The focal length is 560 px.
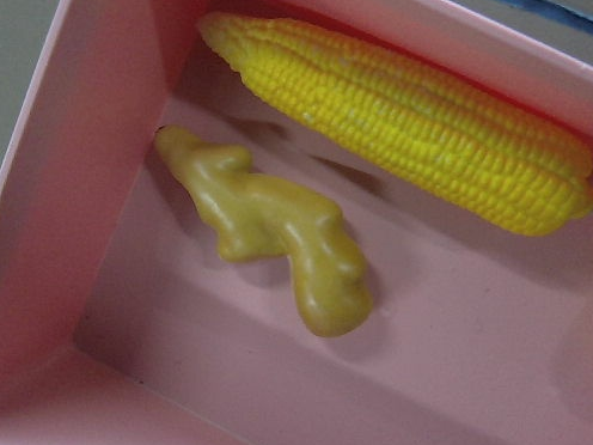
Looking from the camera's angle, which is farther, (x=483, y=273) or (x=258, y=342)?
(x=258, y=342)

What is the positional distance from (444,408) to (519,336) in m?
0.054

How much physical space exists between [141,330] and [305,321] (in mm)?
101

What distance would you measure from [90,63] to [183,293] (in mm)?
135

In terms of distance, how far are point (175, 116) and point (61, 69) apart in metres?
0.090

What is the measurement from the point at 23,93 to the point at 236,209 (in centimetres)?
14.1

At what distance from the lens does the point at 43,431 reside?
0.837ft

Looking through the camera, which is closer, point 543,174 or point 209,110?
point 543,174

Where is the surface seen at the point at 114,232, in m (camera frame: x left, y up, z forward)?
(0.100, -0.006, 0.303)

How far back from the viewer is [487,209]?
235 millimetres

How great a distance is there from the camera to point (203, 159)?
266 millimetres

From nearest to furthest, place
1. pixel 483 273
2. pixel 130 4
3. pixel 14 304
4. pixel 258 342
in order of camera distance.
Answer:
pixel 130 4 → pixel 14 304 → pixel 483 273 → pixel 258 342

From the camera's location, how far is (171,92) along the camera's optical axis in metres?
0.286

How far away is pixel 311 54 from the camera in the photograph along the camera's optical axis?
0.233 metres

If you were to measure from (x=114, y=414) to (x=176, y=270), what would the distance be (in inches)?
3.18

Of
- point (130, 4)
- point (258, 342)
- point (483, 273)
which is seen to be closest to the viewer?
point (130, 4)

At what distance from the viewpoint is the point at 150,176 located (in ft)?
0.969

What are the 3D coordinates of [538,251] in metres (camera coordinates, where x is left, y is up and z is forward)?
(-0.117, -0.014, 0.273)

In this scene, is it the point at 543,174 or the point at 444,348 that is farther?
the point at 444,348

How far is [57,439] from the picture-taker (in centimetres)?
25.4

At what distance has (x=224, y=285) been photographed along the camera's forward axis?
299 millimetres

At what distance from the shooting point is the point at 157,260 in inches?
11.87

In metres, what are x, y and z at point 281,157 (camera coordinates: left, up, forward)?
(0.008, 0.033, 0.284)
